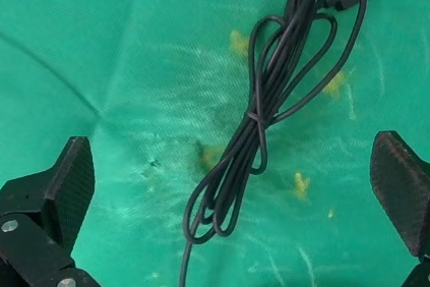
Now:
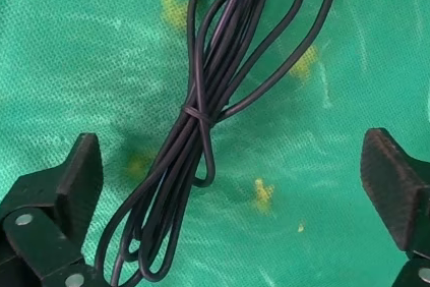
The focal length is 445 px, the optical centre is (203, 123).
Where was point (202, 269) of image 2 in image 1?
[253, 241]
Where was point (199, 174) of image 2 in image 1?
[255, 164]
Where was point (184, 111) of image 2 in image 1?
[247, 115]
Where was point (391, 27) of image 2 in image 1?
[404, 58]
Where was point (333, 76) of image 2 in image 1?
[358, 95]
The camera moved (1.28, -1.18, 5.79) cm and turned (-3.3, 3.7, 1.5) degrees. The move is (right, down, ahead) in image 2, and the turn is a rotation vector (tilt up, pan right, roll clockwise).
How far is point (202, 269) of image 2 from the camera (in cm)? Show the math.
Match in image 1: (253, 241)
Lens distortion: small
Without the rotation = (253, 241) rotated by (3.3, -3.7, -1.5) degrees = (226, 212)
Parallax in y = 212 - 269 = -57 px
Pixels from centre = 212 - 123 = 89 px
Depth = (focal length · move down - pixels from centre · move ahead) / parallax = (445 · (-1.18) - 89 · 5.79) / (-57) = (-525.1 - 515.31) / (-57) = -1040.41 / (-57) = 18.3 cm
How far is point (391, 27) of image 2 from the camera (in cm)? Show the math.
Match in image 1: (404, 58)
Lens distortion: small
Without the rotation = (404, 58) rotated by (3.3, -3.7, -1.5) degrees = (370, 29)
Parallax in x = 370 - 391 = -21 px
Pixels from centre = 370 - 203 = 167 px
Depth = (focal length · move right - pixels from centre · move ahead) / parallax = (445 · 1.28 - 167 · 5.79) / (-21) = (569.6 - 966.93) / (-21) = -397.33 / (-21) = 18.9 cm
